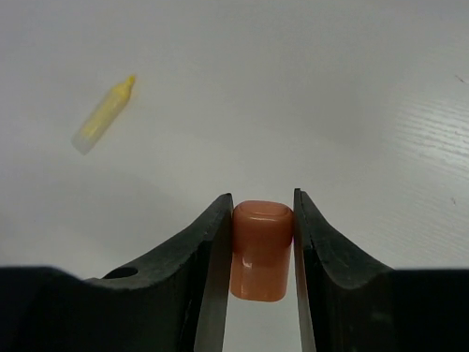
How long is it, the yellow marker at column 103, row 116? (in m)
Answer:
0.110 m
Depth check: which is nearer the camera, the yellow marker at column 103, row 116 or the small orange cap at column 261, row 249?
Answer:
The small orange cap
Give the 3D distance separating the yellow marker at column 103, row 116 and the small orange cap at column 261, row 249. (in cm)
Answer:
34.2 cm
